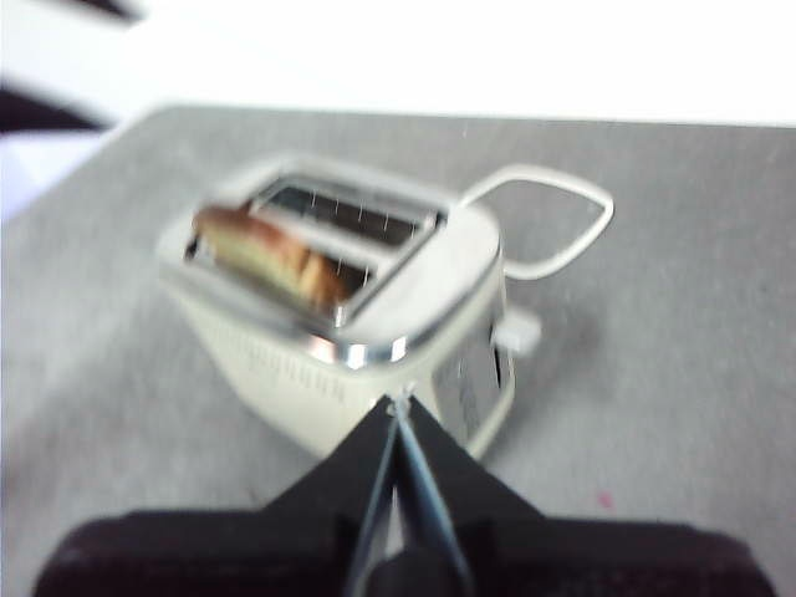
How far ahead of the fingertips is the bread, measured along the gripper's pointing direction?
21.9 centimetres.

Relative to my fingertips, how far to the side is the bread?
Left: 9.6 centimetres.

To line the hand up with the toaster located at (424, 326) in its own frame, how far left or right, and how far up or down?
Right: 1.0 centimetres, down: 5.7 centimetres.

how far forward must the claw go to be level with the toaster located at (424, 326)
17.2 centimetres.

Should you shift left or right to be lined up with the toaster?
Right.

